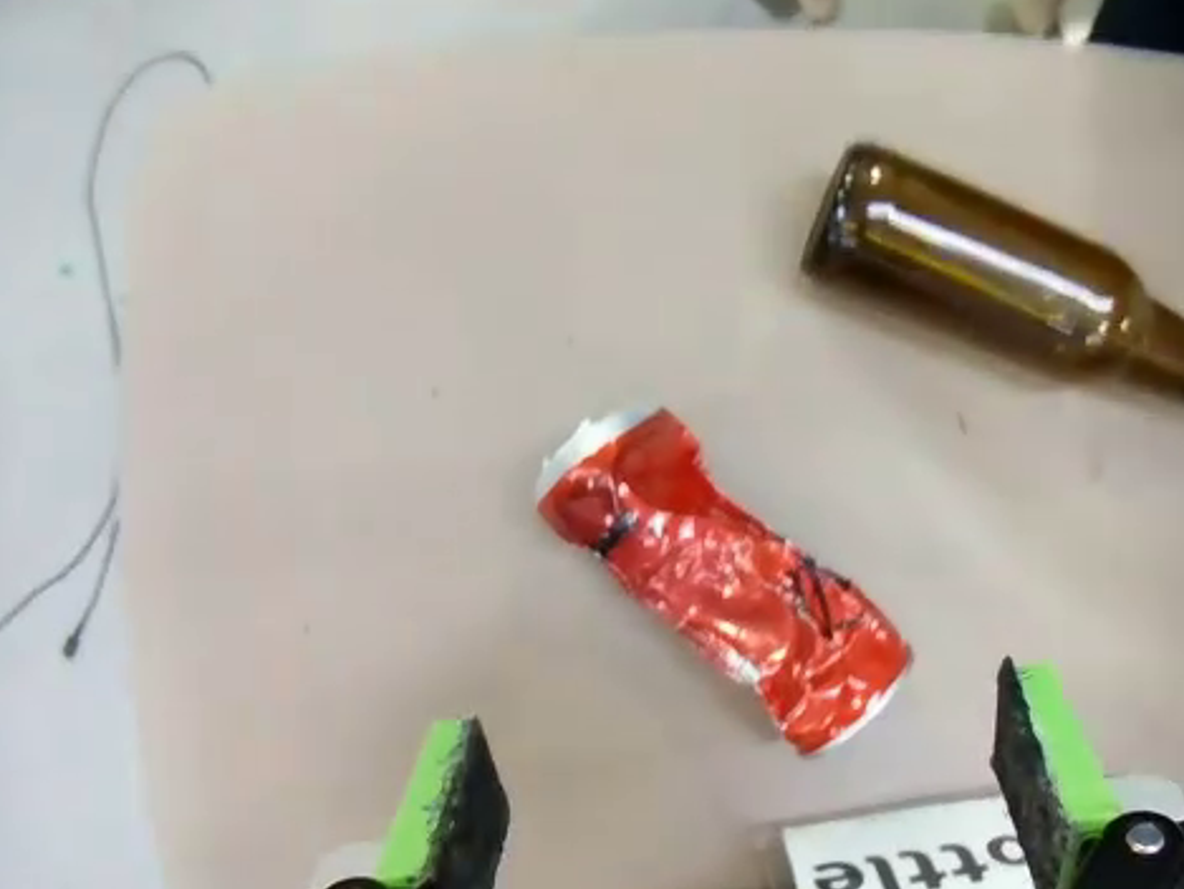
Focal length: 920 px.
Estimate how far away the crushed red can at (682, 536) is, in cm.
27.8
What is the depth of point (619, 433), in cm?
27.7
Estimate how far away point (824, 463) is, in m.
0.324
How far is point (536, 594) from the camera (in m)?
0.308
